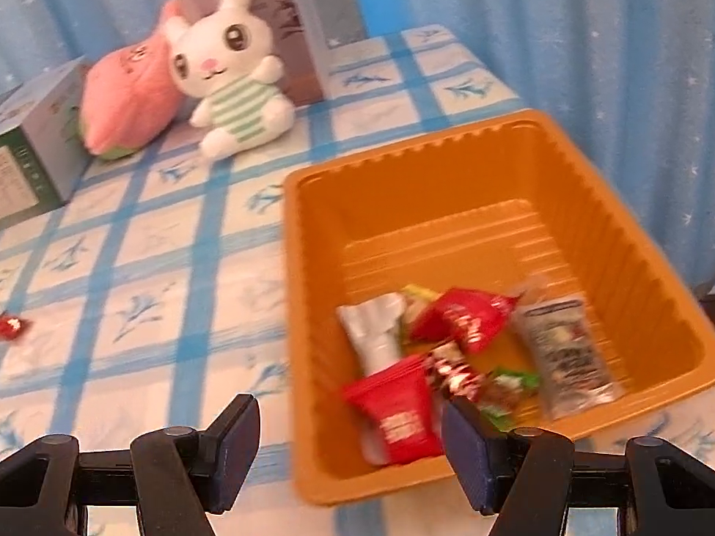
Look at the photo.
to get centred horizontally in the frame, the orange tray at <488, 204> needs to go left.
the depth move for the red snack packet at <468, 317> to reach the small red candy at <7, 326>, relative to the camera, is farther
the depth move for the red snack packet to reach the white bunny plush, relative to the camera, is farther
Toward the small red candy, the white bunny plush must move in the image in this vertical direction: down.
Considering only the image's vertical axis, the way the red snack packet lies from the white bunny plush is down.
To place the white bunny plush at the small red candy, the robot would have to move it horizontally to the left in the image.
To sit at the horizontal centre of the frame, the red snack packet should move left.
